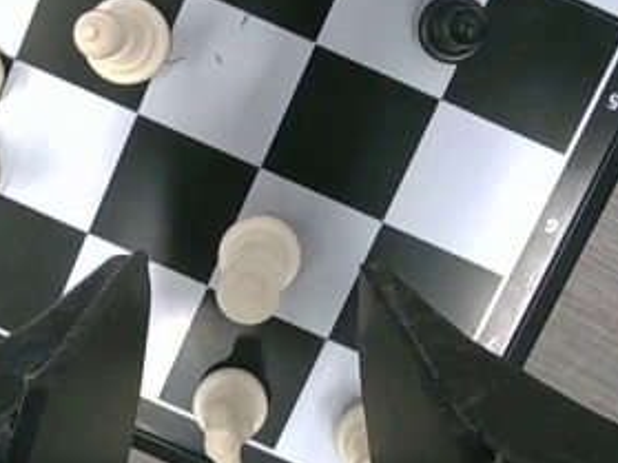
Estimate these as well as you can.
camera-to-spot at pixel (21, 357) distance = 3.9 inches
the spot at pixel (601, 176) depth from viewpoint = 8.0 inches
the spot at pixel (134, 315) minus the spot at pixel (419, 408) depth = 1.9 inches
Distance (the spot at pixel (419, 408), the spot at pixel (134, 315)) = 2.4 inches
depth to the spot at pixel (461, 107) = 7.8 inches
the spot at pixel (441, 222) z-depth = 8.0 inches
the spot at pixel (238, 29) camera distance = 7.7 inches
